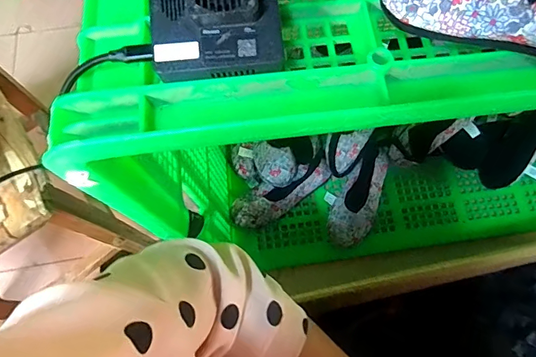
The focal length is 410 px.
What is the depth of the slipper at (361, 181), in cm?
86.6
